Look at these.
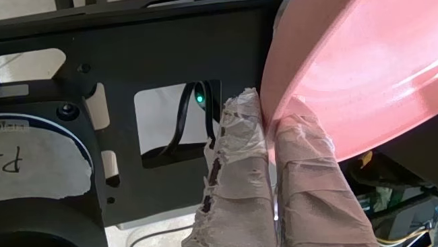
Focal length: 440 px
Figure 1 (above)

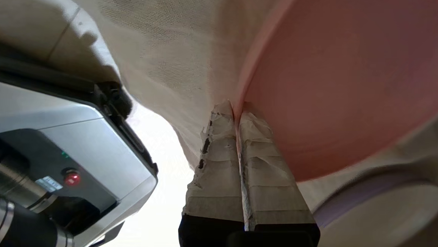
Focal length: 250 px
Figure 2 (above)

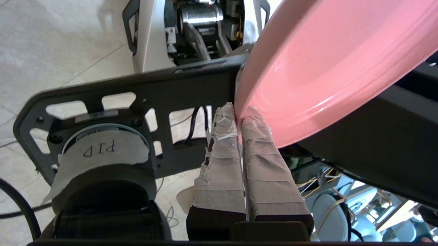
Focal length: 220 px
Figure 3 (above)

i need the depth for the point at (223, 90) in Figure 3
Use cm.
Roughly 26.7 cm from the viewpoint.
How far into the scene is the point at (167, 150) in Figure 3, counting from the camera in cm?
Estimated at 28.9 cm.
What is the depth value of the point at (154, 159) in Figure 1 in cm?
29.1 cm, roughly.
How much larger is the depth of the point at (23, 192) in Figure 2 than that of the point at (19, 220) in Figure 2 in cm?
About 11.6 cm further away.
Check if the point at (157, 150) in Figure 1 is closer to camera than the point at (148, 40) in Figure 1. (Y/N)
N.
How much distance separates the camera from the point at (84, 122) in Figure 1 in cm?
The depth is 23.4 cm.
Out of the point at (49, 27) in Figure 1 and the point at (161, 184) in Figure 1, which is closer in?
Pretty sure it's the point at (49, 27) in Figure 1.
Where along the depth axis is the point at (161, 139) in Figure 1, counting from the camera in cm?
That's 29.2 cm.
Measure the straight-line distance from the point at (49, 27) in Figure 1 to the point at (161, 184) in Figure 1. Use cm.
The distance is about 12.4 cm.
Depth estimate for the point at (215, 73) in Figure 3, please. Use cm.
25.4 cm, roughly.
